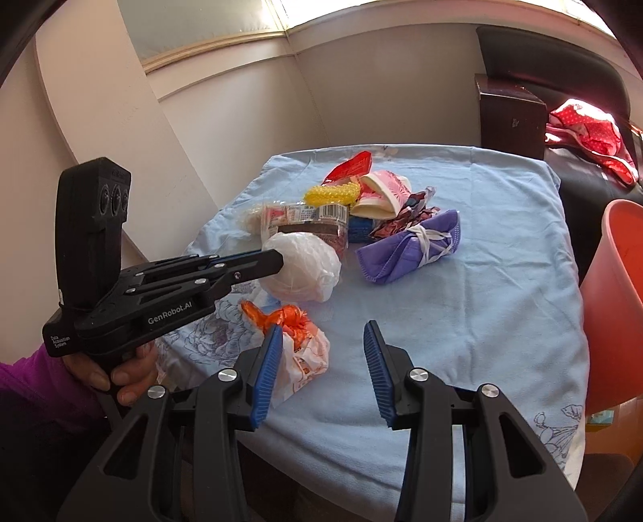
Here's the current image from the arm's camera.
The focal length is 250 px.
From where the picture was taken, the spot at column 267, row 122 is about 107.9 cm away.
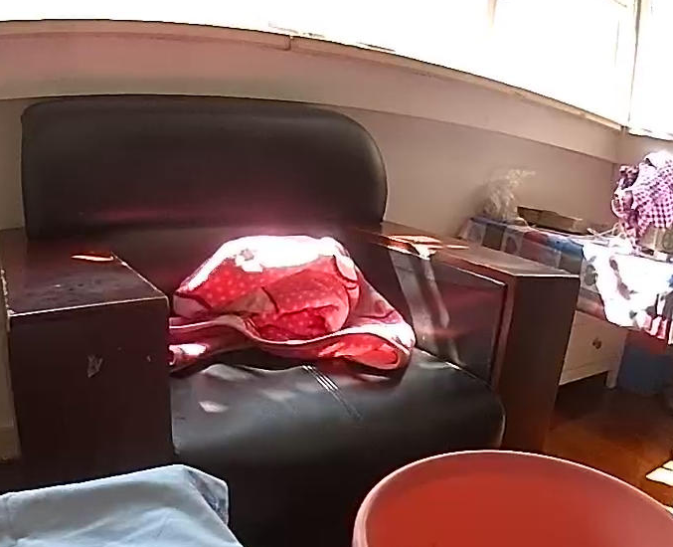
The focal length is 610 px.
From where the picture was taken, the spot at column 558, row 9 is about 205.3 cm away.
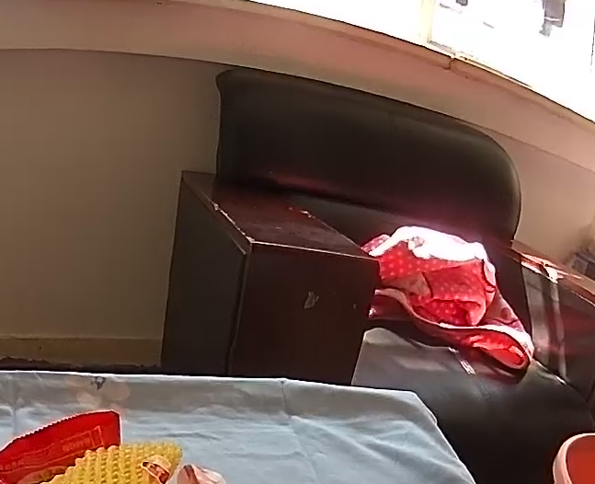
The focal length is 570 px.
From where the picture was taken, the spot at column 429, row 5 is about 155.2 cm away.
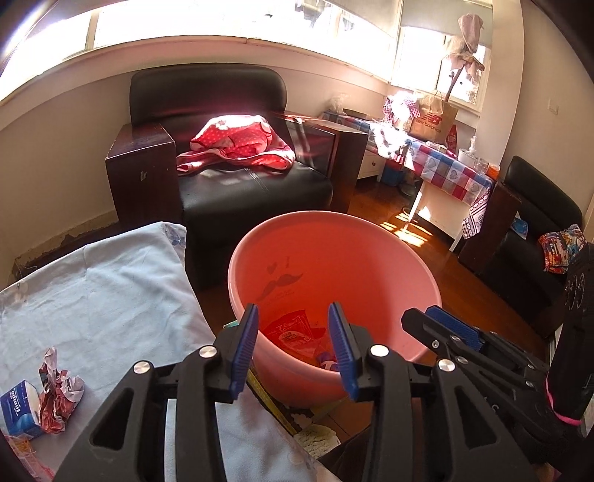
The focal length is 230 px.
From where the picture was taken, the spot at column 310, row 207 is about 82.3 cm away.
